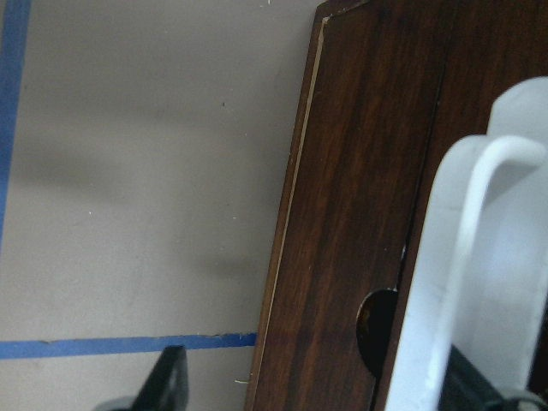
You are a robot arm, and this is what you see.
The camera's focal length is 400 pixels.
The horizontal and vertical correction to target the white bar handle seen at (x=479, y=257) is 0.05 m right and 0.05 m up.
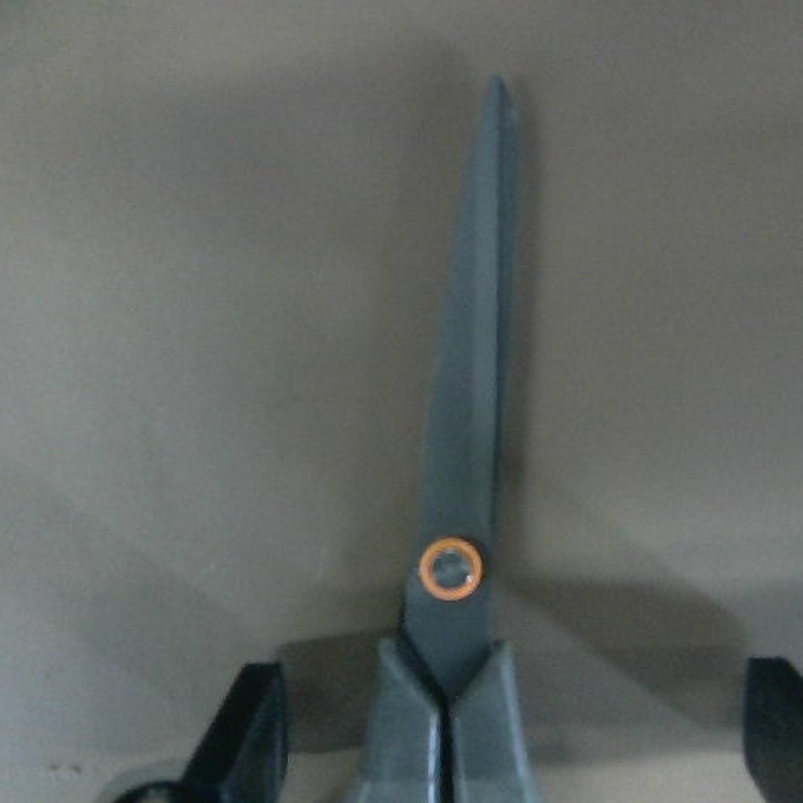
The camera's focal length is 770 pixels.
The horizontal and vertical correction to target the scissors seen at (x=459, y=504) is 0.01 m left and 0.04 m up.
